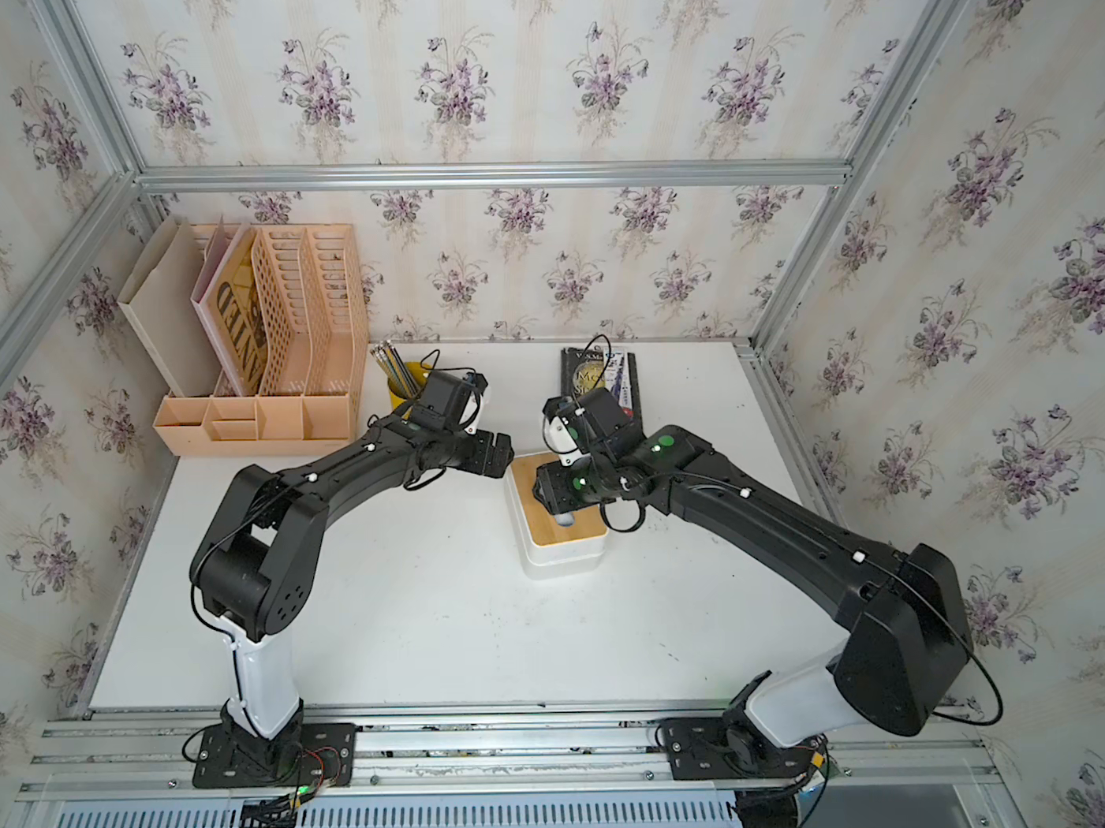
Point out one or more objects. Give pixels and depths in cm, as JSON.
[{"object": "beige plastic desk organizer", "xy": [289, 302], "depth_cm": 117.0}, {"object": "beige cardboard folder", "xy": [158, 288], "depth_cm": 88.8}, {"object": "brown lettered magazine", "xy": [234, 292], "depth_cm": 95.4}, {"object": "aluminium rail frame", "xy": [901, 785], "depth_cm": 76.3}, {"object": "pink folder", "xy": [224, 240], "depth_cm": 103.7}, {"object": "pencils in yellow bucket", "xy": [393, 367], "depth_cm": 98.8}]
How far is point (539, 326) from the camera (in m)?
1.244
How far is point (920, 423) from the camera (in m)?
0.868
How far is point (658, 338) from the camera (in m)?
1.275
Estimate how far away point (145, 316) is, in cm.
87.5
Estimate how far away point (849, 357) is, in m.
1.017
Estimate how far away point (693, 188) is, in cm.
102.3
